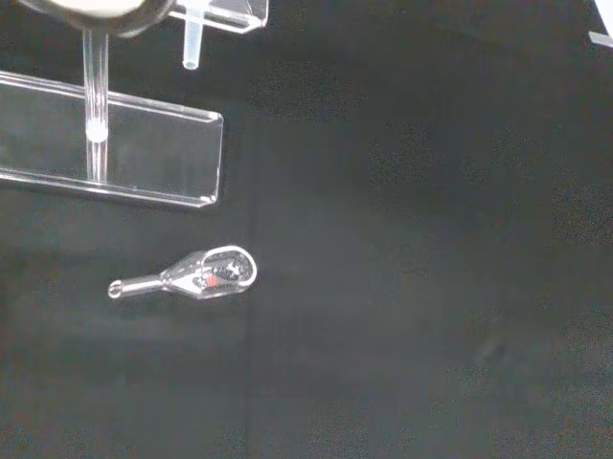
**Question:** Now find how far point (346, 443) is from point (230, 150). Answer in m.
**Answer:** 0.264 metres

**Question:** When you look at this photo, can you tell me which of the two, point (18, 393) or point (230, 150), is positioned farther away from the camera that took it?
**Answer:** point (230, 150)

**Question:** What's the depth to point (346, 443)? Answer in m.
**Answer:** 0.425 metres

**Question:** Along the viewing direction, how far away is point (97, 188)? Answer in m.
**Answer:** 0.463 metres

